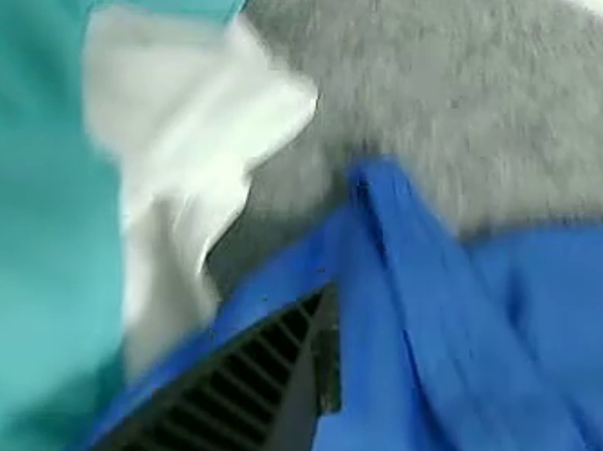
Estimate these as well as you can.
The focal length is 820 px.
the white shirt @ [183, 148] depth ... 0.23 m
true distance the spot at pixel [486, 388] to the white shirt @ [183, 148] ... 0.11 m
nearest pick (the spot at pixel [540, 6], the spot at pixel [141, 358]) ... The spot at pixel [141, 358]
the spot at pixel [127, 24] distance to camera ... 0.24 m
